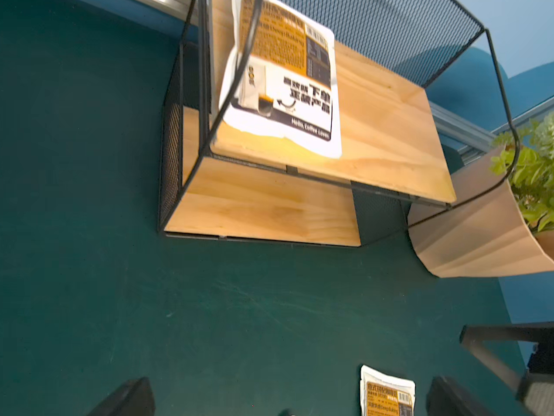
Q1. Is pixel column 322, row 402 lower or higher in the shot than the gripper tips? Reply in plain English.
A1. In the shot, pixel column 322, row 402 appears lower than the gripper tips.

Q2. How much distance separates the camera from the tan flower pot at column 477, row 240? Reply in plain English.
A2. 42.2 centimetres.

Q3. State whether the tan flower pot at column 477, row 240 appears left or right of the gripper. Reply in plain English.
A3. Right, that's it.

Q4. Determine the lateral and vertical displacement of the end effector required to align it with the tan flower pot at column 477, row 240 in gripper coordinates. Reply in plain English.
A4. Shift 26.8 centimetres to the right and 14.7 centimetres down.

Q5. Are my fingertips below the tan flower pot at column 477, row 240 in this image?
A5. Yes.

